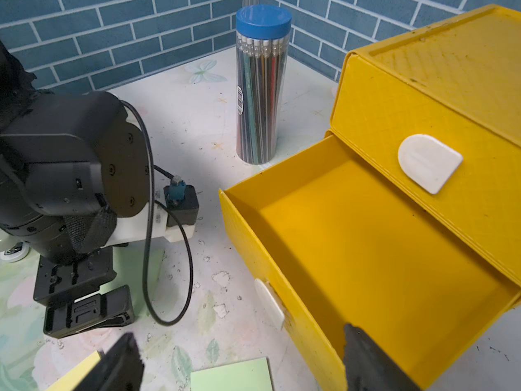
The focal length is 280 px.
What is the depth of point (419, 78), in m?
0.21
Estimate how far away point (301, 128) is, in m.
0.53
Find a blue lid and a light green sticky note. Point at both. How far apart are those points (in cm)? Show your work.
Blue lid: at (262, 21), depth ≈ 32.1 cm
Light green sticky note: at (232, 390), depth ≈ 26.8 cm
Gap in the image plane ≈ 36.0 cm
Depth gap = 32.1 − 26.8 = 5.3 cm
Distance = √(gap in the image plane² + depth gap²) = √(36.0² + 5.3²) = 36.4 cm
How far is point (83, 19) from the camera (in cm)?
57.7
